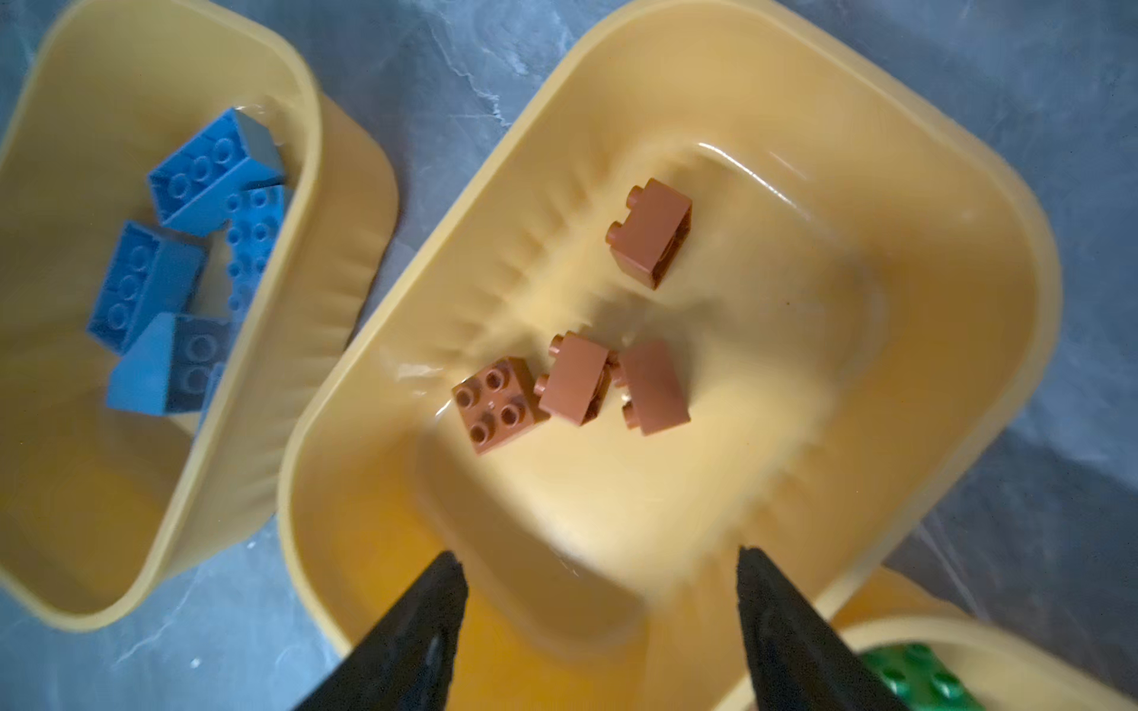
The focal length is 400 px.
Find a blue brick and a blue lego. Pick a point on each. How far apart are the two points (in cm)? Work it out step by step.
Blue brick: pixel (160, 378), depth ≈ 19.4 cm
Blue lego: pixel (227, 161), depth ≈ 20.4 cm
Difference across the image ≈ 10.6 cm
Depth difference = 20.4 - 19.4 = 1.0 cm
Total distance = sqrt(difference across the image^2 + depth difference^2) = sqrt(10.6^2 + 1.0^2) = 10.6 cm
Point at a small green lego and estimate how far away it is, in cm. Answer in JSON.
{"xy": [910, 670], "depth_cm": 14.1}
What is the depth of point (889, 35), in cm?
17.7
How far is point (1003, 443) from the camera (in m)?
0.162
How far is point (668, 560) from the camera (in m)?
0.179
